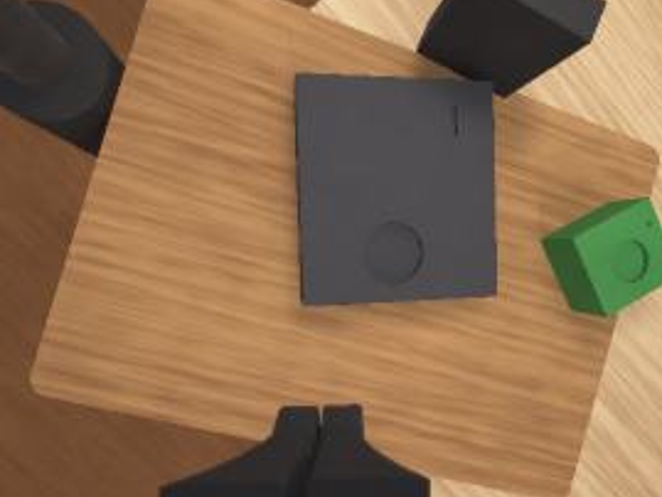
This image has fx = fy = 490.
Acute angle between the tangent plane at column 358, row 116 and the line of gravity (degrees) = 90
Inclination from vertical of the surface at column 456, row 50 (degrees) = 0
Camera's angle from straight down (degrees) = 7
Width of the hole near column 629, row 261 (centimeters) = 4
